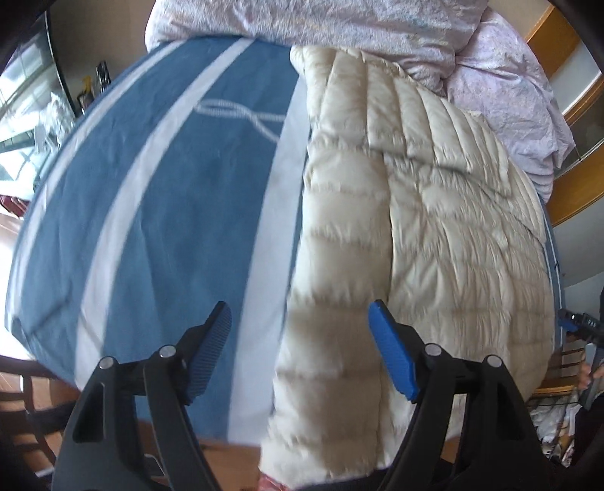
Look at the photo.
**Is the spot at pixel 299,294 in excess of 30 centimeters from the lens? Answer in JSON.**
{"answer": false}

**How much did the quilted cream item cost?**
The photo can't tell us that.

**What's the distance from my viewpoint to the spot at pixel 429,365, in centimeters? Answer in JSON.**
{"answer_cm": 6.4}

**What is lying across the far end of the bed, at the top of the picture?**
It is a crumpled, pale lilac piece of bedding.

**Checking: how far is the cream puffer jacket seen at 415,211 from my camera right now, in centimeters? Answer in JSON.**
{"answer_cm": 18.6}

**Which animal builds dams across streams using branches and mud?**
A beaver.

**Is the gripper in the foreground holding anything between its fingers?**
No, nothing.

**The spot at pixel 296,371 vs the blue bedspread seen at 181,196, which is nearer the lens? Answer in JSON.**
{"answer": "spot at pixel 296,371"}

